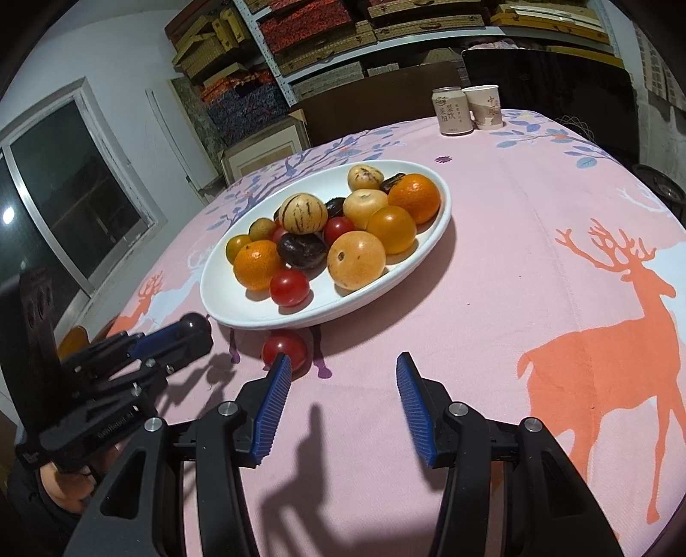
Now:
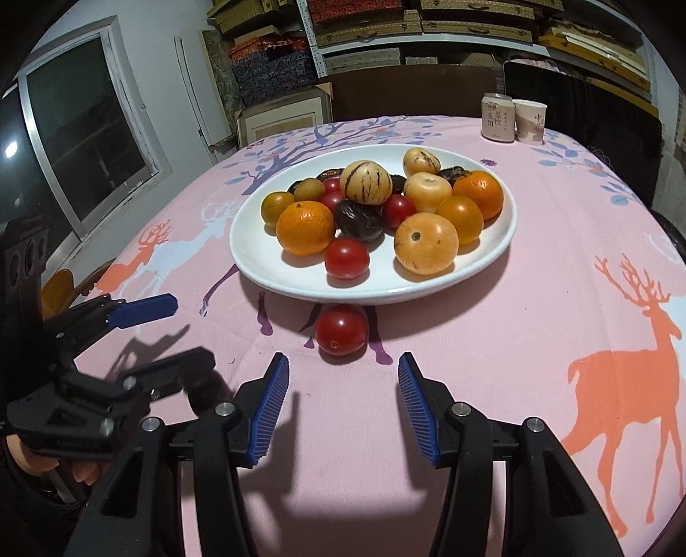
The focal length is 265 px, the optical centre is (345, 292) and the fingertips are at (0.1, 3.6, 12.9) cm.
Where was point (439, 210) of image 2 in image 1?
[369, 224]
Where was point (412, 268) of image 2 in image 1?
[343, 286]
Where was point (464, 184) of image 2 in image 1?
[395, 192]
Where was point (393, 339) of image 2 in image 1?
[335, 354]
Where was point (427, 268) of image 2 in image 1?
[355, 283]
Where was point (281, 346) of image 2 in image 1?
[246, 372]
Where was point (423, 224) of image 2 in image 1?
[346, 244]
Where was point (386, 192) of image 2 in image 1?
[320, 218]
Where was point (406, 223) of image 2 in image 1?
[334, 245]
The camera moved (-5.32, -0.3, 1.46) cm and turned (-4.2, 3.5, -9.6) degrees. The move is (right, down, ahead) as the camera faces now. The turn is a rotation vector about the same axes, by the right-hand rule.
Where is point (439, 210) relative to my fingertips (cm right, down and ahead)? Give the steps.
Same point in image 1: (369, 224)
Lens distortion: too large to triangulate
Depth: about 17.8 cm
Right of the camera: about 6.9 cm
Down from the camera: about -6.0 cm
From the fingertips = (right, down, depth) - fingertips = (6.9, -6.0, 17.8) - (0.1, 3.6, 12.9) = (6.8, -9.6, 4.9) cm
Between the fingers? no
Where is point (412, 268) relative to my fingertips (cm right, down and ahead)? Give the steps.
Same point in image 1: (343, 286)
Lens distortion: small
With the camera's turn undone = (343, 286) rotated by (4.2, -3.5, 9.6) degrees = (329, 265)
Disparity in x = 329 - 412 = -83 px
Pixels from centre = 329 - 345 = -16 px
Depth = (focal length * move right - pixels from centre * move ahead) / disparity = (265 * (-5.32) - (-16) * 1.46) / (-83) = (-1409.8 - (-23.36)) / (-83) = -1386.44 / (-83) = 16.7 cm
Right of the camera: about 4.4 cm
Down from the camera: about -1.5 cm
From the fingertips = (right, down, depth) - fingertips = (4.4, -1.5, 16.7) - (0.1, 3.6, 12.9) = (4.3, -5.1, 3.8) cm
Between the fingers? no
